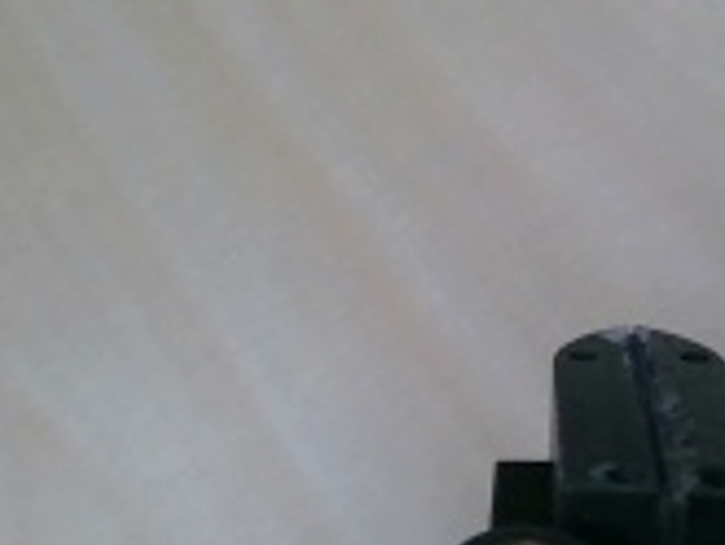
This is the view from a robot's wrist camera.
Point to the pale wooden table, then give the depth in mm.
(50, 204), 190 millimeters
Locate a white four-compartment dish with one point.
I don't see any white four-compartment dish in this image.
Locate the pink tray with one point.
This photo doesn't show any pink tray.
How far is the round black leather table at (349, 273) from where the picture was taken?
I can't find the round black leather table in this picture.
